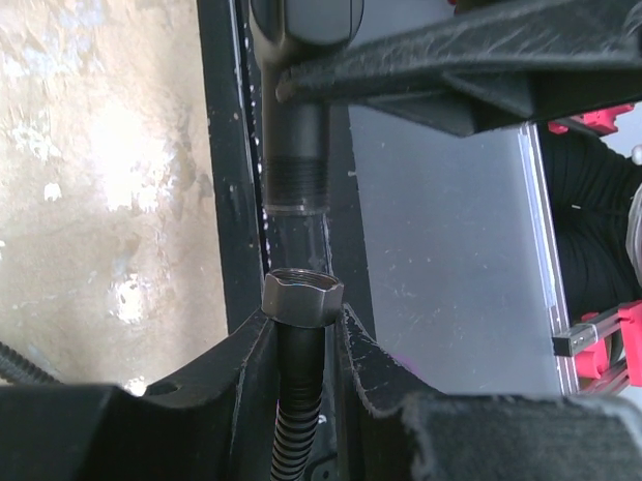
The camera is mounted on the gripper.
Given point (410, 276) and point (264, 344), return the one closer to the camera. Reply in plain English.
Point (264, 344) sits closer.

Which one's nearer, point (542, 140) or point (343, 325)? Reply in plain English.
That's point (343, 325).

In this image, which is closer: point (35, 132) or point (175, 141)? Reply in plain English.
Point (35, 132) is nearer.

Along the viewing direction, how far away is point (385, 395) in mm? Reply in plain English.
About 70 millimetres.

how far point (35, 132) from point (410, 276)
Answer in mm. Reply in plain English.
About 348 millimetres apart.

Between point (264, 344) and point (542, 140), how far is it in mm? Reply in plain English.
Roughly 985 millimetres.

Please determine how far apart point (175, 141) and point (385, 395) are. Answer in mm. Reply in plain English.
My estimate is 283 millimetres.

